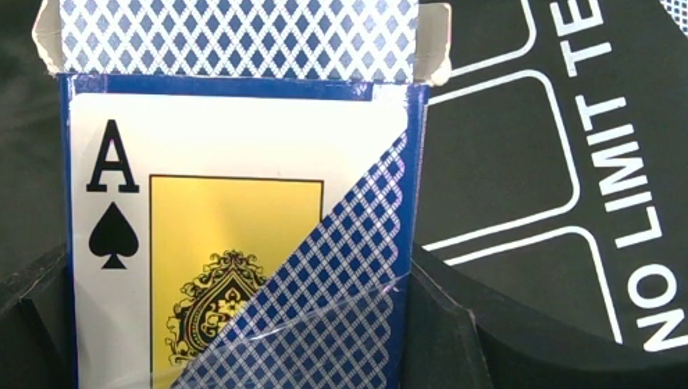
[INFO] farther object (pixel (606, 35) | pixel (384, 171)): Pixel (606, 35).
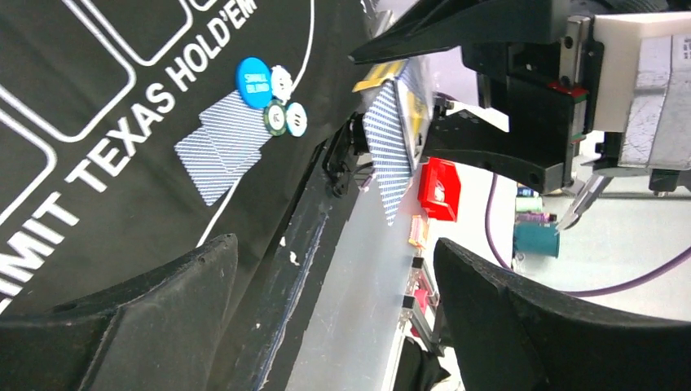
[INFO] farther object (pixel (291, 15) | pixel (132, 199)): Pixel (291, 15).
